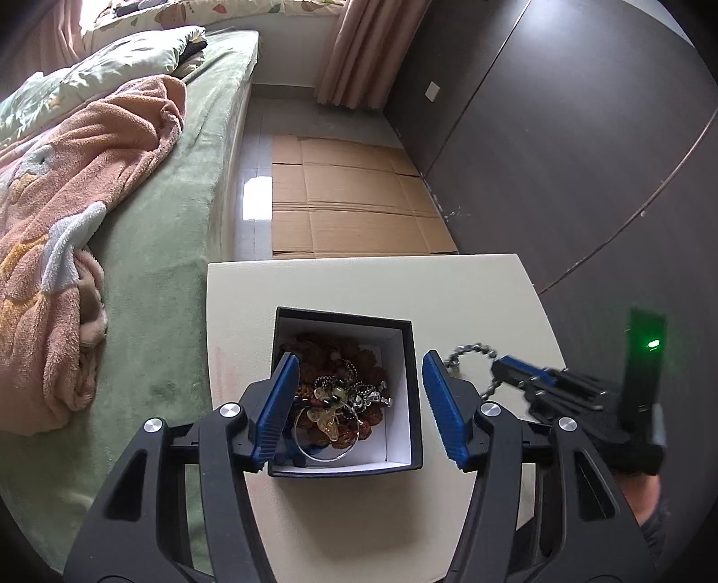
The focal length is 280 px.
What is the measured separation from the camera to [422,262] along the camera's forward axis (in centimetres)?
33.4

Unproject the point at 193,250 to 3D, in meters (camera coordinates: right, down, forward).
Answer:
(-0.180, -0.040, 0.259)

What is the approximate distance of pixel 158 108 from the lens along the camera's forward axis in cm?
28.4

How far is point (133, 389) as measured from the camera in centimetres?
16.8

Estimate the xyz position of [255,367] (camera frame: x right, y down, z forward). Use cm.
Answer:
(-8.8, 6.8, 21.6)

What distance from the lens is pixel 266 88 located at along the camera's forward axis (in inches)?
47.95

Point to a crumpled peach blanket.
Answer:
(67, 215)

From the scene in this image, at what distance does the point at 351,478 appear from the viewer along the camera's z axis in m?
0.191

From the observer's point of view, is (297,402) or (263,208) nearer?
(297,402)

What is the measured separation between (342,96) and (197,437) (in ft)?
5.403

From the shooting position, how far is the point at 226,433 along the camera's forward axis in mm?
64

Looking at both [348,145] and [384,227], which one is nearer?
[384,227]

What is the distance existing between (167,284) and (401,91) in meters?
1.611

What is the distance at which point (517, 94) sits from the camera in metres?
0.643

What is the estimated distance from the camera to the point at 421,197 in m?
1.157

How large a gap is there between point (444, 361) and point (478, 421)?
0.212 m

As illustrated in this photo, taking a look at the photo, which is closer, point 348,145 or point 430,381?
point 430,381

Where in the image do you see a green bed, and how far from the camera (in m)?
[171, 251], 0.245 m

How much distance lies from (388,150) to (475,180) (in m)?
0.561

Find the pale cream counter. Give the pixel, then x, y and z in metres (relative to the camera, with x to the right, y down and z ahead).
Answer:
(359, 283), at (0.000, -0.005, 0.291)
